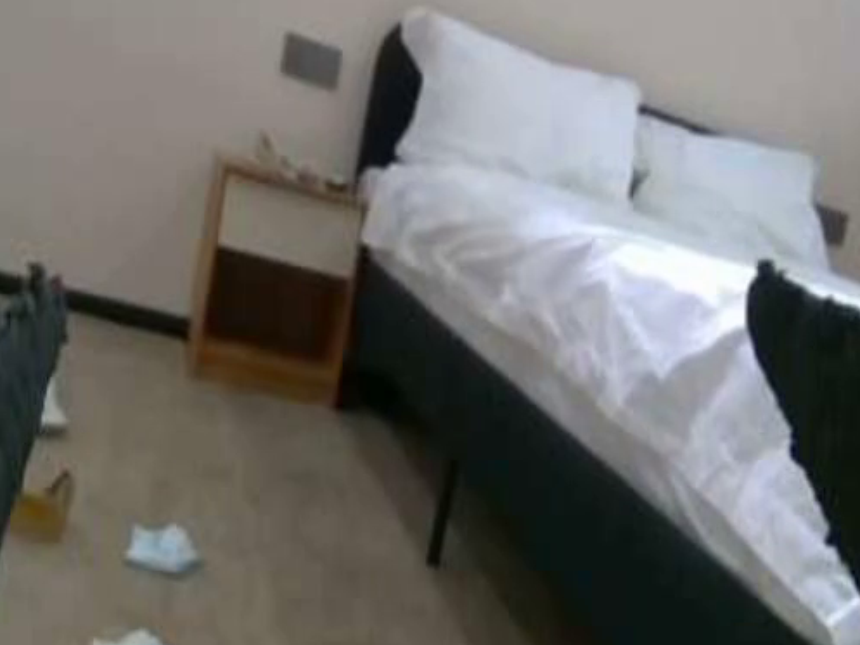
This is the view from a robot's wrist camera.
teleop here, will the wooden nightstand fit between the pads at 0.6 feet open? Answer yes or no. No.
